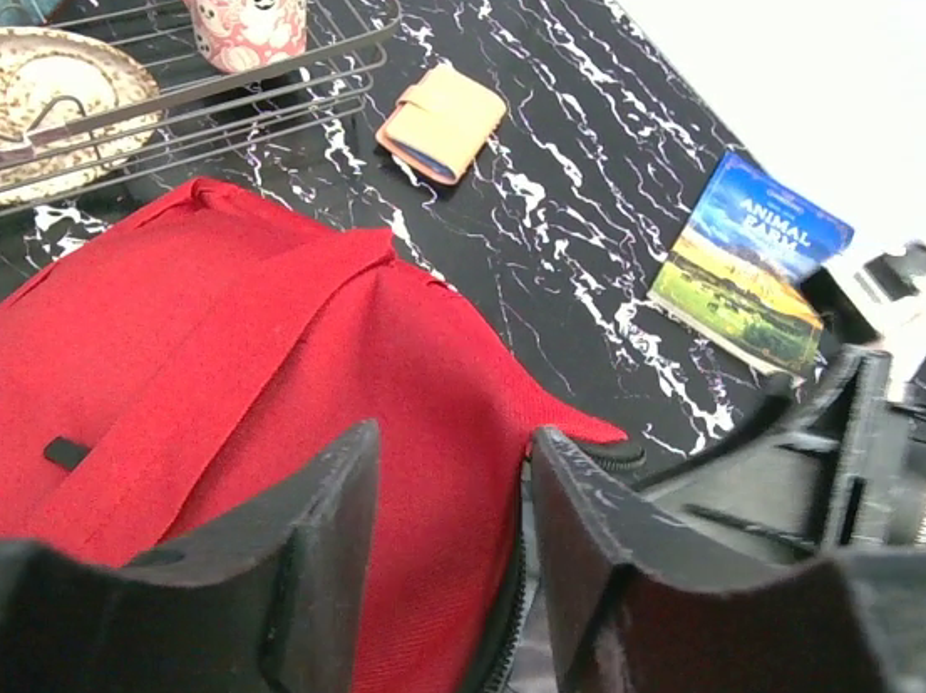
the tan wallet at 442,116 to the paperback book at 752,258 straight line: 30.3 centimetres
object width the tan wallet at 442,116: 8.1 centimetres
